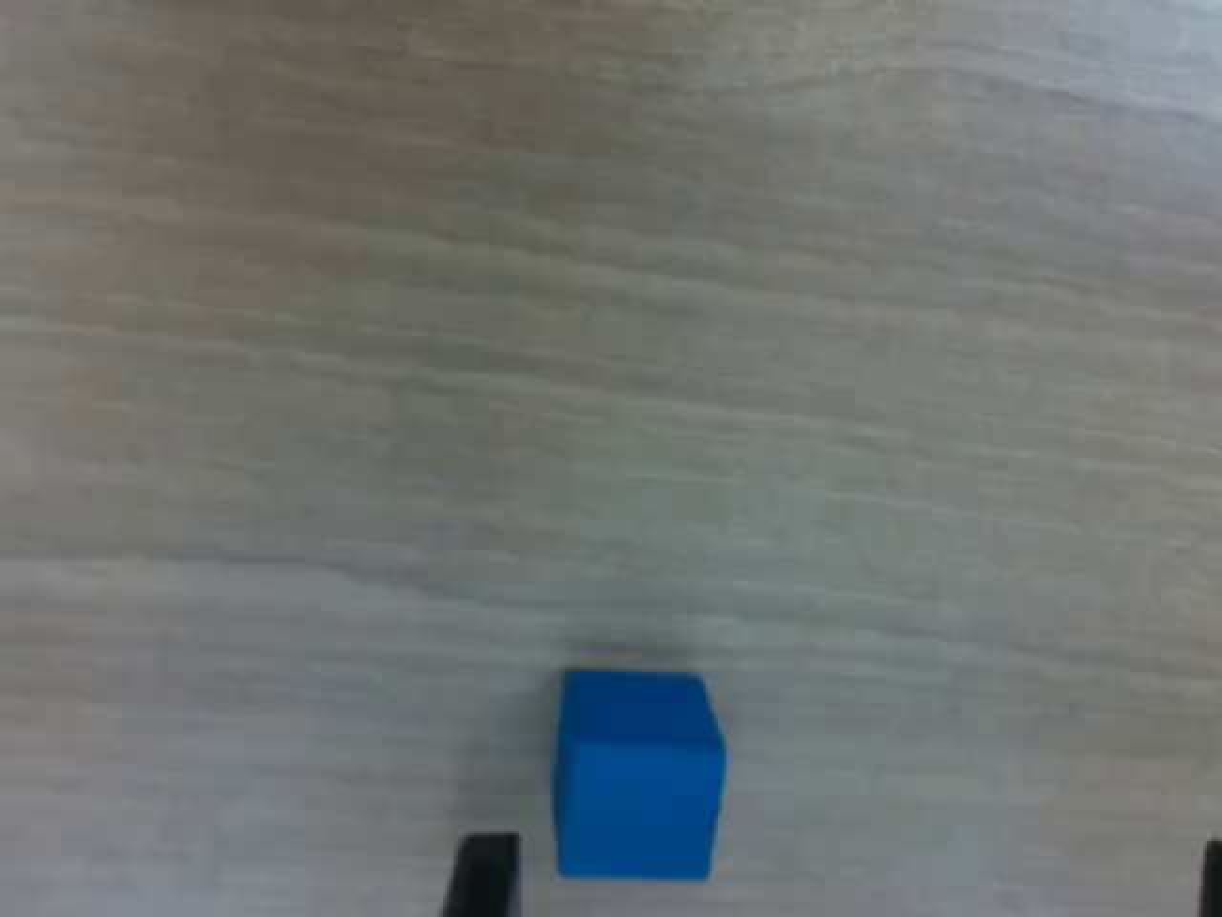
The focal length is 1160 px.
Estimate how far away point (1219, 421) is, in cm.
20.8
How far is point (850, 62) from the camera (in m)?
0.185
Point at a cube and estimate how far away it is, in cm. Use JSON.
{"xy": [638, 774], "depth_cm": 18.9}
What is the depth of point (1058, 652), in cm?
22.0
